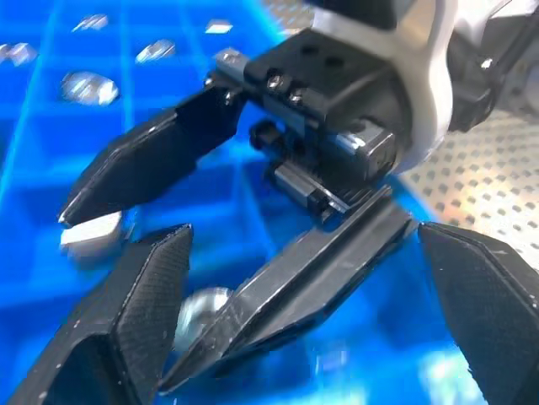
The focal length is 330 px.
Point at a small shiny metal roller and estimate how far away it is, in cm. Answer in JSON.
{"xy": [82, 88], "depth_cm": 19.8}
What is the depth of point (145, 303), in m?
0.070
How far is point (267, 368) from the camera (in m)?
0.123
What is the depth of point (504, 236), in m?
0.220
